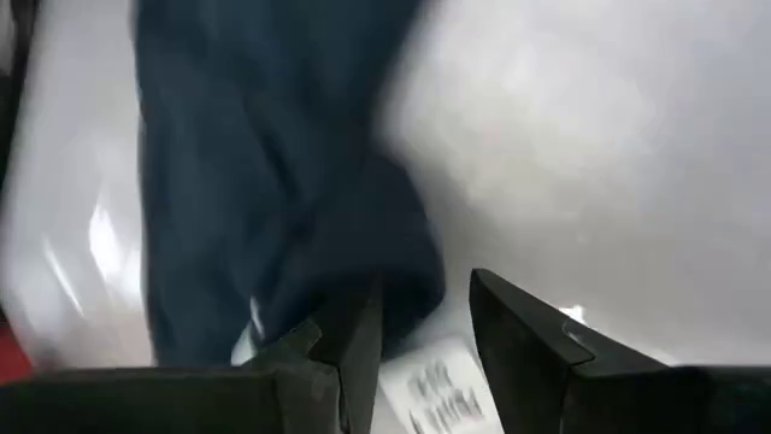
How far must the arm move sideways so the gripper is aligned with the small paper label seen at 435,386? 9 millimetres right.
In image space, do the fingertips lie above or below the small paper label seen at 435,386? Above.
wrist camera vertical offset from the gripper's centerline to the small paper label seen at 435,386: 64 millimetres down.
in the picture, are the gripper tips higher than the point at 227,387 Yes.
